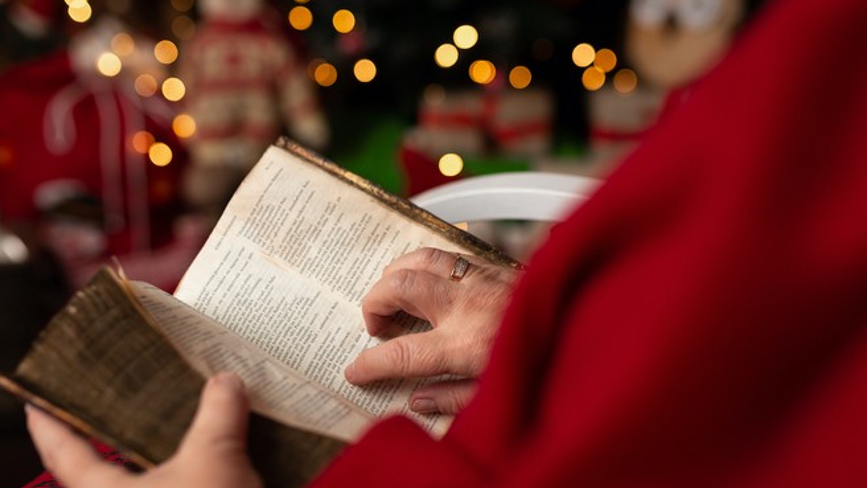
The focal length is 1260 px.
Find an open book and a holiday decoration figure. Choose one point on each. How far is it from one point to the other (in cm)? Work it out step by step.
Open book: at (246, 325), depth ≈ 66.3 cm
Holiday decoration figure: at (241, 89), depth ≈ 196.5 cm
Difference across the image ≈ 34.4 cm
Depth difference = 196.5 − 66.3 = 130.2 cm
Straight-line distance = √(difference across the image² + depth difference²) = √(34.4² + 130.2²) = 134.7 cm
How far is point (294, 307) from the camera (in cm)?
67.2
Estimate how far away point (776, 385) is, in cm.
45.0
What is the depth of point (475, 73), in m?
2.16
